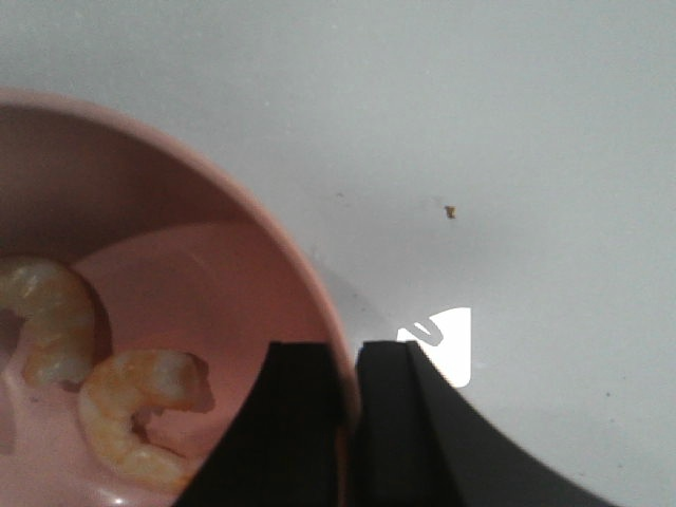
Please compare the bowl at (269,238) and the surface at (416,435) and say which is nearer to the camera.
The surface at (416,435)
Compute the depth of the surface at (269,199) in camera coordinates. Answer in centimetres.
14.6cm
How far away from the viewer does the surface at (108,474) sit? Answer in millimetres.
148mm
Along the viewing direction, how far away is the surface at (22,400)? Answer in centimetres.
14.6cm
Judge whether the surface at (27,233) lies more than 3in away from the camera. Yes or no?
Yes
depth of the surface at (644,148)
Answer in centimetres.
15.4cm
